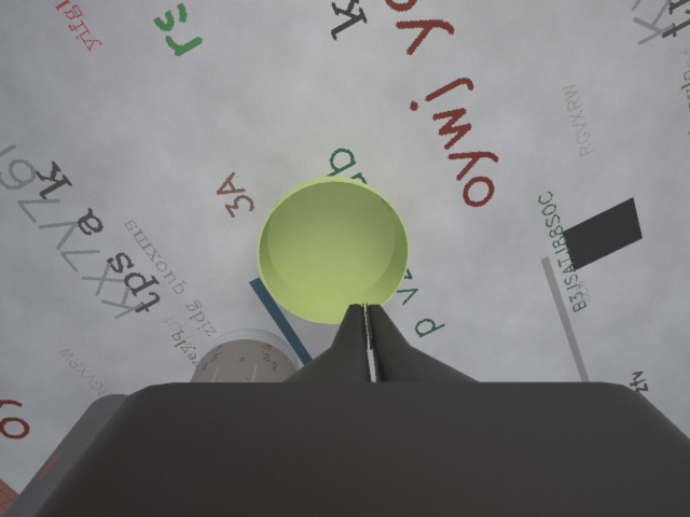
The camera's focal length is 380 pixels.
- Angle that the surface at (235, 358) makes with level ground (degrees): 90°
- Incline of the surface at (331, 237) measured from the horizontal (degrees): 0°
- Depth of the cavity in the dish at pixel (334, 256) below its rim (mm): 28 millimeters
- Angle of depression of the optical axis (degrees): 70°
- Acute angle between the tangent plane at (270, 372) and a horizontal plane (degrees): 90°
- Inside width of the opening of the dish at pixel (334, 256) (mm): 84 millimeters
